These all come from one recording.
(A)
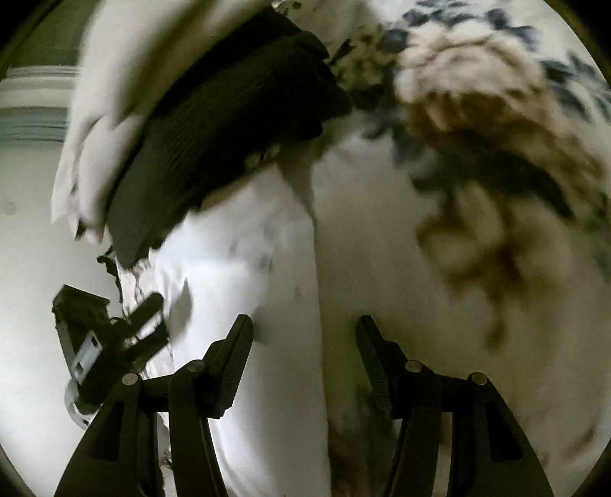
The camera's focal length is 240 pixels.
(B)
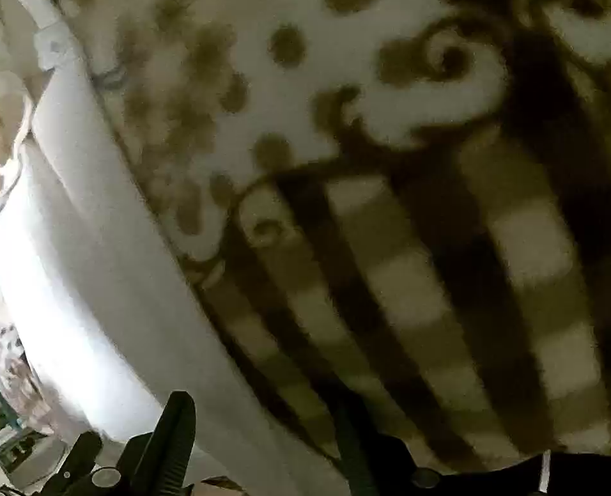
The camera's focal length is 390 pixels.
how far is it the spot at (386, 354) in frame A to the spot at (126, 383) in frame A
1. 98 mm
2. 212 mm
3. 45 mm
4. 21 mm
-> 1.
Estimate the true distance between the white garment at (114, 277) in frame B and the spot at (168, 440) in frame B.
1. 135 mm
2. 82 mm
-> 2.
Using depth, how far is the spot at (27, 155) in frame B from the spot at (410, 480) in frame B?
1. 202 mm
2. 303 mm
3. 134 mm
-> 1.
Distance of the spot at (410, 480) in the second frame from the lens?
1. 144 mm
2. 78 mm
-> 2.
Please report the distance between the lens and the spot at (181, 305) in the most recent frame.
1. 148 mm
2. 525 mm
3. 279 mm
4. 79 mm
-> 1.
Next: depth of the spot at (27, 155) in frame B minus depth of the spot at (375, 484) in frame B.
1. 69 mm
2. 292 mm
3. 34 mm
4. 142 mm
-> 1.
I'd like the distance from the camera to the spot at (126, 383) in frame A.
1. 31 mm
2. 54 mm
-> 2.
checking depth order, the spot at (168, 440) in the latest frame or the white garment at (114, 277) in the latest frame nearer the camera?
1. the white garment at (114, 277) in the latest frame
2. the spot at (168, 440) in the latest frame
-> 2.
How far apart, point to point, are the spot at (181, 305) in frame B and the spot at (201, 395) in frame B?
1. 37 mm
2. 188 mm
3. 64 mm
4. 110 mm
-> 1.
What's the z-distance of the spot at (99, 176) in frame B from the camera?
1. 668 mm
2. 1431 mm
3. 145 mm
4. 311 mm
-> 3.
